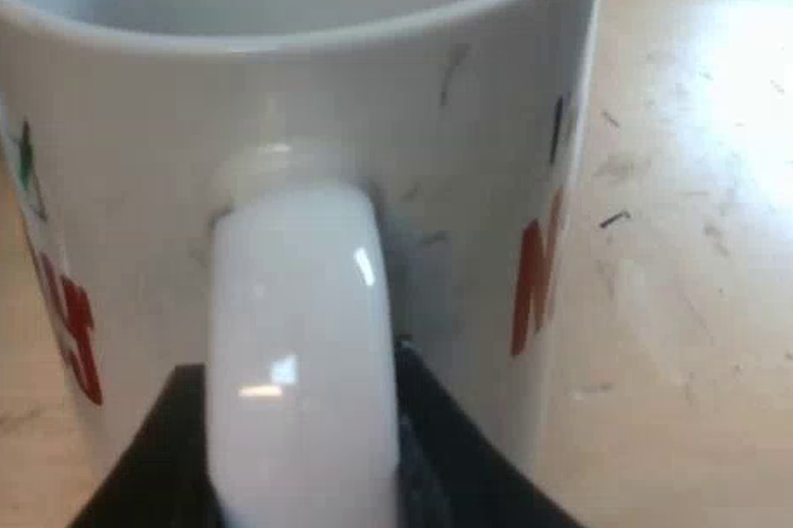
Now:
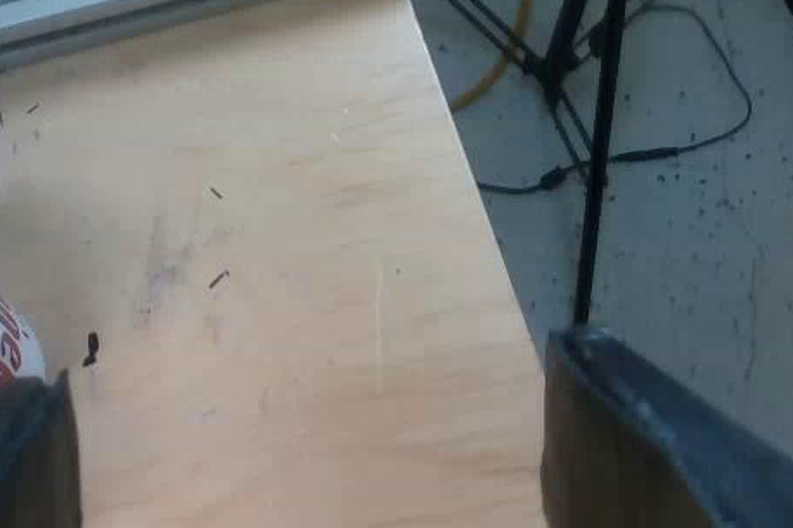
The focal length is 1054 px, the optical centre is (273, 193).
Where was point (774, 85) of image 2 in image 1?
out of view
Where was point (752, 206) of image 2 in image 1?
out of view
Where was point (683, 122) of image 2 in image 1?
out of view
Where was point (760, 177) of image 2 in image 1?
out of view
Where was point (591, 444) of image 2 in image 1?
on the gripper
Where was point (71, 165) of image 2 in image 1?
hidden
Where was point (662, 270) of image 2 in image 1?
out of view
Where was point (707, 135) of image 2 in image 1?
out of view
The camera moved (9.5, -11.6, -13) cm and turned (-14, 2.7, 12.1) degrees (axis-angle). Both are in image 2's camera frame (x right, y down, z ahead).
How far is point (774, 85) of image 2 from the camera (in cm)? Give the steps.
Match in image 1: out of view, so can't triangulate
Depth ≈ 135.4 cm
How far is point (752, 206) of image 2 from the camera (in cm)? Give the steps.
Match in image 1: out of view, so can't triangulate
Depth ≈ 129.0 cm
